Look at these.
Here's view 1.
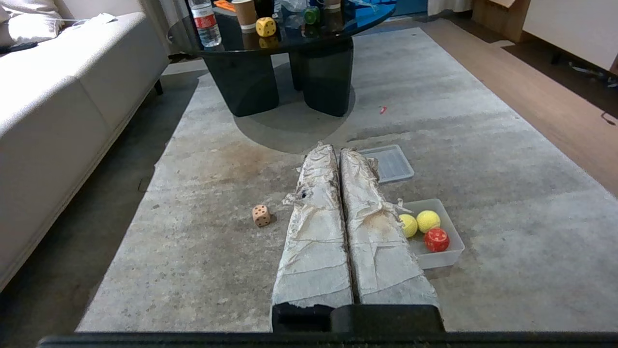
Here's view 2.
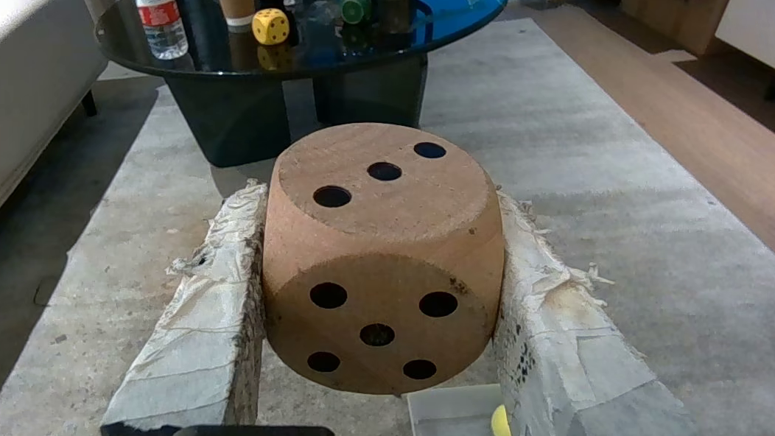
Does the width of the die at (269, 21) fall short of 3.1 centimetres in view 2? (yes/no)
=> no
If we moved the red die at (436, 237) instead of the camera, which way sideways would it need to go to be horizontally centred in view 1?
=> left
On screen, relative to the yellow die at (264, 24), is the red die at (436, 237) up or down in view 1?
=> down
